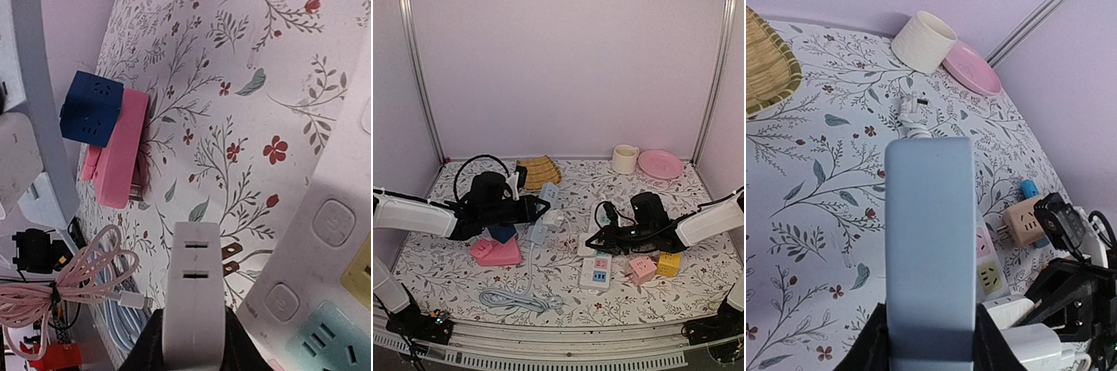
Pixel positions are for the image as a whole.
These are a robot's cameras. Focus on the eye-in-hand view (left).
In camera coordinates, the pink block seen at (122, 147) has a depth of 269 mm.
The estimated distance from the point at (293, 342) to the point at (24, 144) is 160 mm.
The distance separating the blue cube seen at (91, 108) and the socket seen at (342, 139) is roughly 238 mm.
